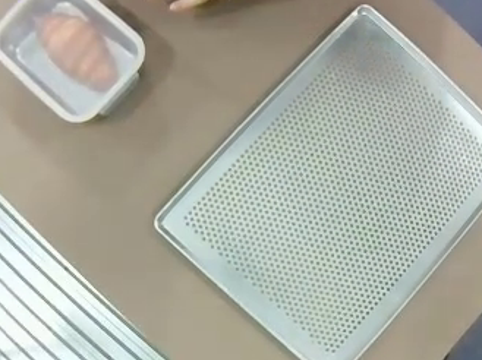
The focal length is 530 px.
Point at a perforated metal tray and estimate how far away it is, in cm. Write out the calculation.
Position in the image: (346, 189)
Endpoints: (255, 109), (433, 273)
Span in the image = √((433 - 255)² + (273 - 109)²) = 242 px
Actual span ≈ 31.0 cm
Distance from the camera = focal length · actual span / span in the image = 530 · 31.0 / 242 = 67.9 cm
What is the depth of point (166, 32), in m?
0.651
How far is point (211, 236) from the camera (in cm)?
65.4
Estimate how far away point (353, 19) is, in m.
0.664
